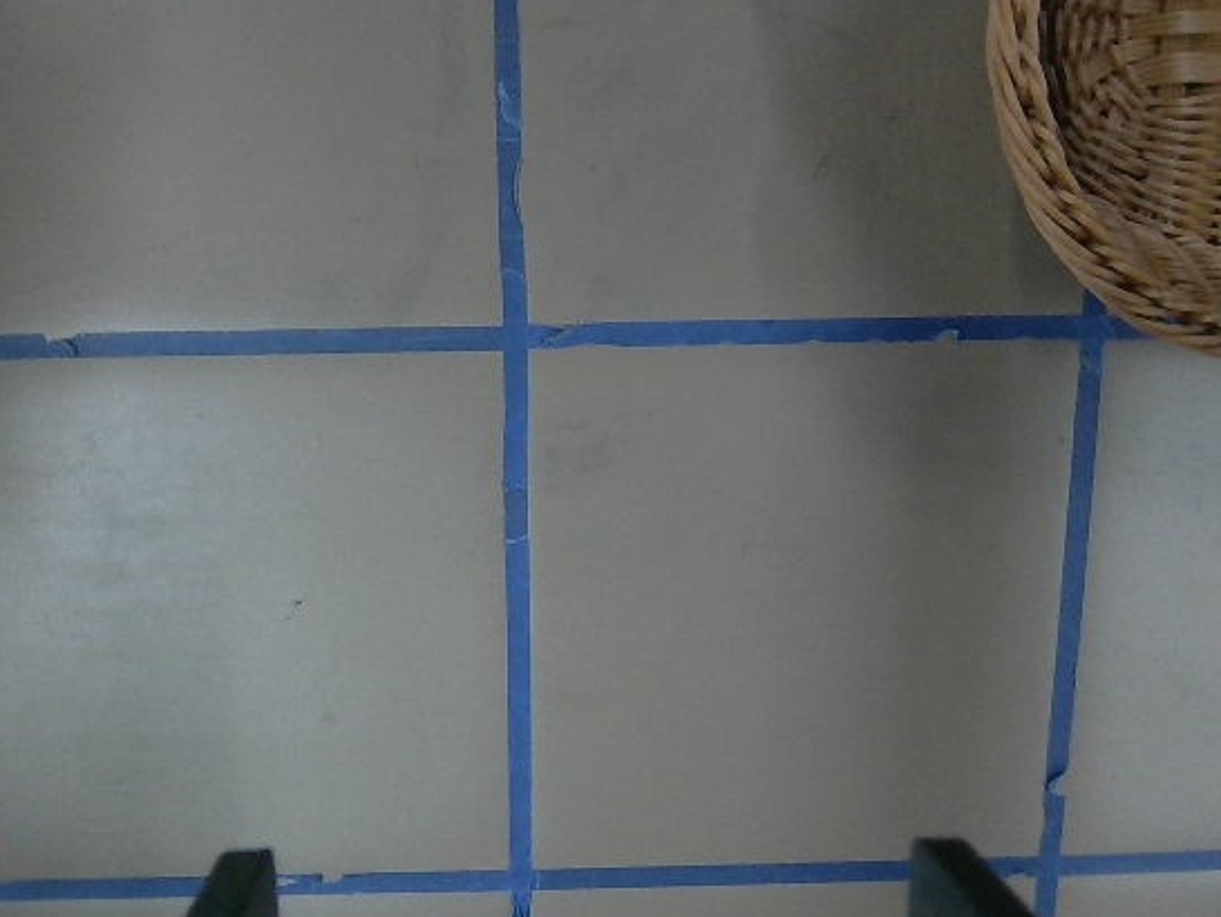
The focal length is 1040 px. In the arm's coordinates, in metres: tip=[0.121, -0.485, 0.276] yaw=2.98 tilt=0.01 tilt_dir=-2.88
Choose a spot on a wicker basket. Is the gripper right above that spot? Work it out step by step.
Wicker basket: at (1103, 45)
Spot straight below the gripper: (532, 562)
Offset right in the picture ≈ 0.221 m
Offset up in the picture ≈ 0.198 m
Picture right, in the arm's axes = (cos(yaw), sin(yaw)) = (cos(2.98), sin(2.98)) = (-0.987, 0.161)
Picture up, in the arm's axes = (-sin(yaw), cos(yaw)) = (-0.161, -0.987)
Move = offset right × picture right + offset up × picture up = 0.221 × (-0.987, 0.161) + 0.198 × (-0.161, -0.987) = (-0.250, -0.160) m
Target = tip + move = (0.121, -0.485) + (-0.250, -0.160) = (-0.129, -0.645) m
Length of the move = √((-0.250)² + (-0.160)²) = 0.297 m
Lined up (within 0.02 m)? 0.297 ≥ 0.02, so no
